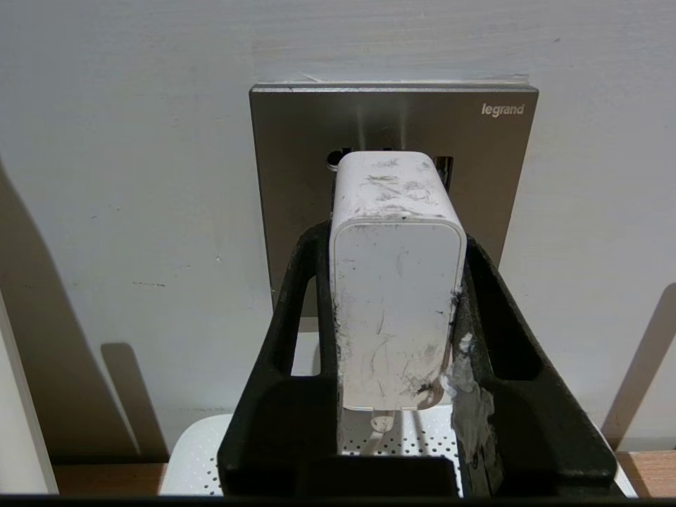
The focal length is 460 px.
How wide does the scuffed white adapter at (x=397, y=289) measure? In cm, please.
3.2 centimeters
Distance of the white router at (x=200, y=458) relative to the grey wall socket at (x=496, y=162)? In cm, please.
18.7 centimeters
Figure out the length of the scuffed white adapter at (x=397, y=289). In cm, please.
7.3 centimeters
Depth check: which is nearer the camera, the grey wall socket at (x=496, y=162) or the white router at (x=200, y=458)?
the grey wall socket
